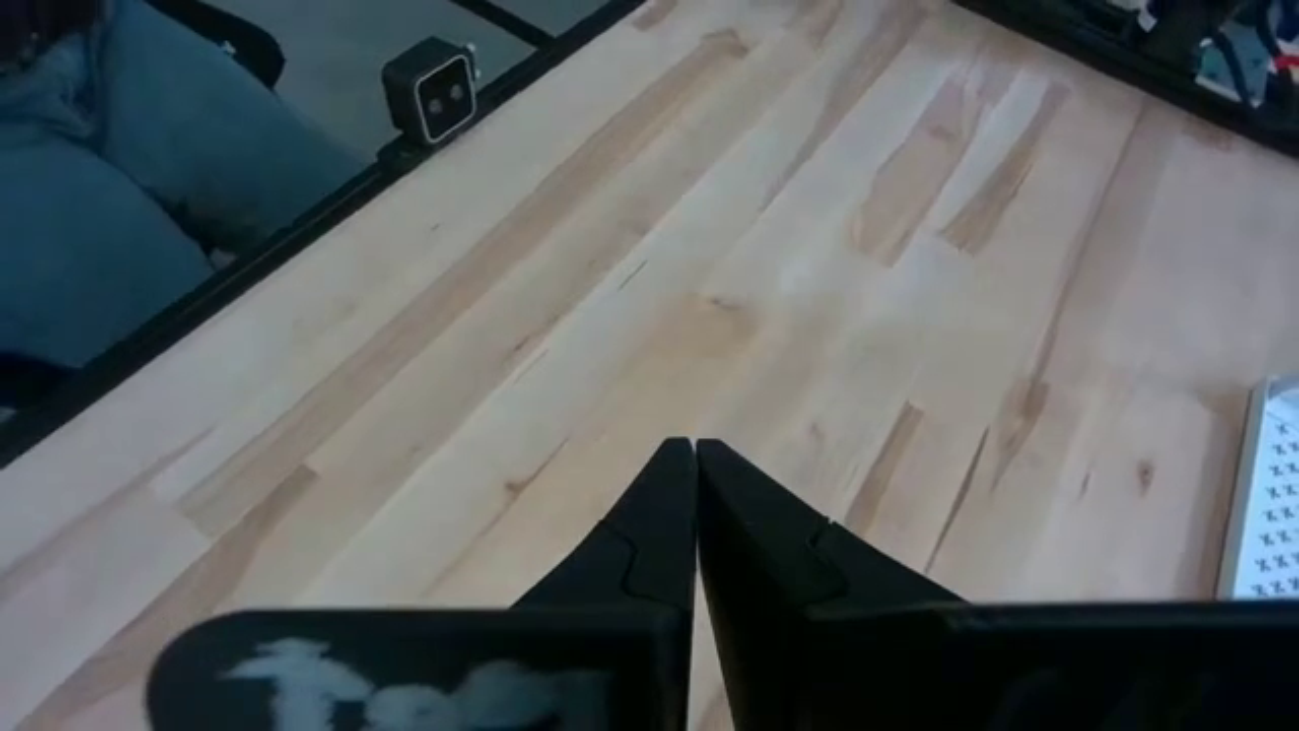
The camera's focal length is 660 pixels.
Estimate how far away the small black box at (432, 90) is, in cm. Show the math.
Real size ≈ 5.4 cm
Edge pixels: (389, 101), (476, 80)
Size in pixels = √((476 − 389)² + (101 − 80)²) = 89 px
Distance = focal length × real size ÷ size in pixels = 660 × 5.4 ÷ 89 = 40.0 cm
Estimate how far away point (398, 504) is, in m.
0.30
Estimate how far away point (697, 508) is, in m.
0.08
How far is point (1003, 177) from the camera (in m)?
0.47
